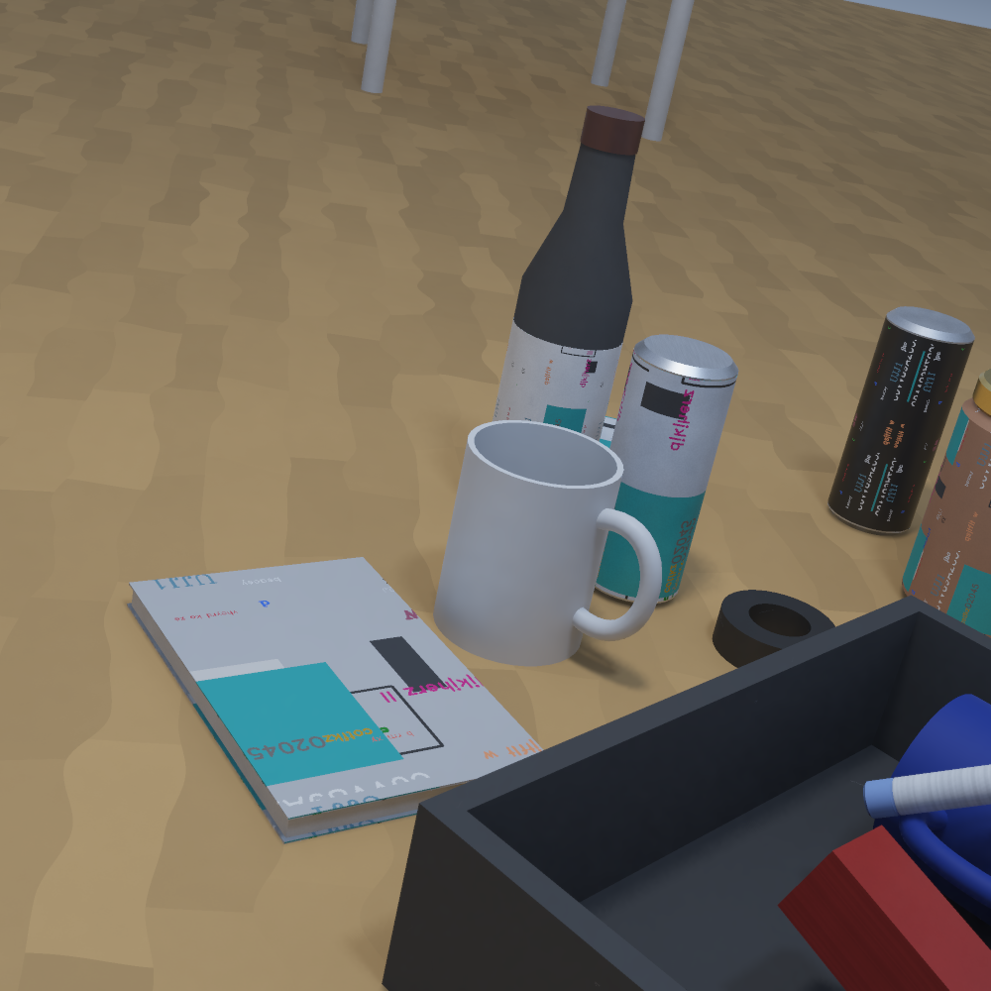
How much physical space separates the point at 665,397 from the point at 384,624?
176mm

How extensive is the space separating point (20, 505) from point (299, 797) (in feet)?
0.892

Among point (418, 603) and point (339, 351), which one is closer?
point (418, 603)

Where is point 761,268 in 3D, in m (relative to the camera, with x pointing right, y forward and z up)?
(0.264, 1.468, 0.225)

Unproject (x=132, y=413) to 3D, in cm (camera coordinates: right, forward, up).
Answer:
(-21.3, 86.9, 4.8)

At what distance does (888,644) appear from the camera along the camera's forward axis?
25.48 inches

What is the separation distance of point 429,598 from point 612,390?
1.206ft

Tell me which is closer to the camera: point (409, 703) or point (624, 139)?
point (409, 703)

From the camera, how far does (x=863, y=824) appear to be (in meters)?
0.626

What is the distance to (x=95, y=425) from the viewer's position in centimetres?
84.5

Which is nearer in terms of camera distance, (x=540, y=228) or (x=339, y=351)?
(x=339, y=351)

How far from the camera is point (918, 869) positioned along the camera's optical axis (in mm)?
493

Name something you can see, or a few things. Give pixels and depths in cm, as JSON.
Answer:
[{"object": "can", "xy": [665, 454], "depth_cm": 73.1}, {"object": "book", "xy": [326, 692], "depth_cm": 62.2}]

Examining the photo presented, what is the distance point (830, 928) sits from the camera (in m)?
0.478

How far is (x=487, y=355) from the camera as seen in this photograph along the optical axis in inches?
42.52

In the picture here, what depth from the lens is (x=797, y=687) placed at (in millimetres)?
599

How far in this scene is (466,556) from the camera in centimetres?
68.5

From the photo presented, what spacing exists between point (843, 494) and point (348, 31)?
5.442 feet
